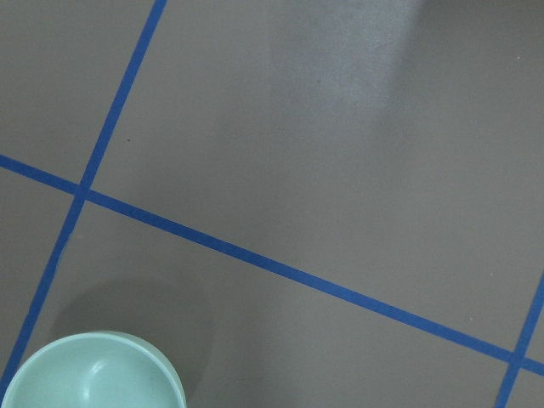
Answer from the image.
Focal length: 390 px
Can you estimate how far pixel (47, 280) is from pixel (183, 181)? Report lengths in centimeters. 14.6
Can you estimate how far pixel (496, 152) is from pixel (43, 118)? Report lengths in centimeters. 39.7
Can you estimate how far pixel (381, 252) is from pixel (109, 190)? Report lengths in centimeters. 24.2
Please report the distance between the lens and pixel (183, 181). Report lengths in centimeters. 34.1
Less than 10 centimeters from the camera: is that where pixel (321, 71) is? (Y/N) N.
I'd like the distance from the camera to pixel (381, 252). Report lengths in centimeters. 33.9
